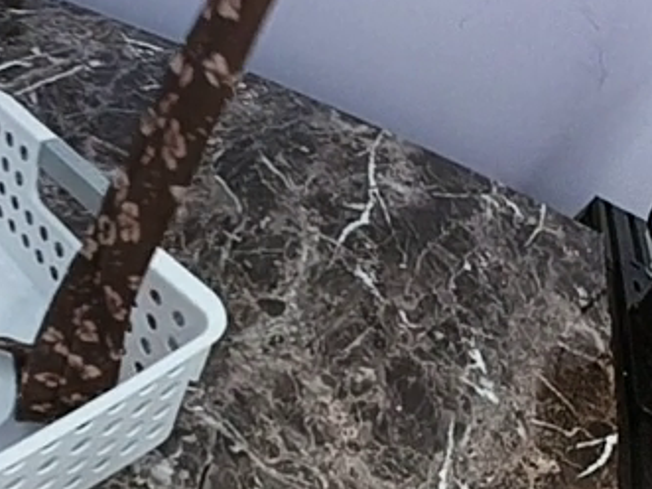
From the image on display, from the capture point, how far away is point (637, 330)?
19.25 inches

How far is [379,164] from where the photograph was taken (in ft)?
1.882

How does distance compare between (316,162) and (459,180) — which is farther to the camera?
(459,180)

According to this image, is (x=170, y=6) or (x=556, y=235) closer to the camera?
(x=556, y=235)

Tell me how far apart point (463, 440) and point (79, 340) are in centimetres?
23.6

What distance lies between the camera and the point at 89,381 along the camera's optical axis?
218 mm

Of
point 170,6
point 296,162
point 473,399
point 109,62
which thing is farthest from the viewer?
point 170,6

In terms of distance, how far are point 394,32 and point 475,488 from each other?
0.467 m

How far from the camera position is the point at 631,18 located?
22.91 inches

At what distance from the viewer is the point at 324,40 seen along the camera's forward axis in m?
0.682

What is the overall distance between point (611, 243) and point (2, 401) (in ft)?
1.772

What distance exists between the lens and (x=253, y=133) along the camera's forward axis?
0.543 metres

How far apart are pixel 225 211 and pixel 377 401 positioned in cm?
16.8

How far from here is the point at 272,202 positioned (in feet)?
1.564

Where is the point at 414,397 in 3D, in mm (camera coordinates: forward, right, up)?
(376, 51, -86)

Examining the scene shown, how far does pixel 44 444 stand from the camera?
189 millimetres

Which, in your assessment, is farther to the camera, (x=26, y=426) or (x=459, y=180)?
(x=459, y=180)

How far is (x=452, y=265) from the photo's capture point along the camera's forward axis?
1.607 ft

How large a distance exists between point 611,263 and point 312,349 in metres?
0.336

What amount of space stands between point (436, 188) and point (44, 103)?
328 mm

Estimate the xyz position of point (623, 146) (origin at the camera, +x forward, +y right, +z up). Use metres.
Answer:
(0.649, 0.308, 0.099)

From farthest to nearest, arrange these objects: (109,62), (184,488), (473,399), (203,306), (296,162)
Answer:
(109,62), (296,162), (473,399), (184,488), (203,306)

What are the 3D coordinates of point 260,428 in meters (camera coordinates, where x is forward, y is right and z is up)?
(0.324, -0.031, -0.091)
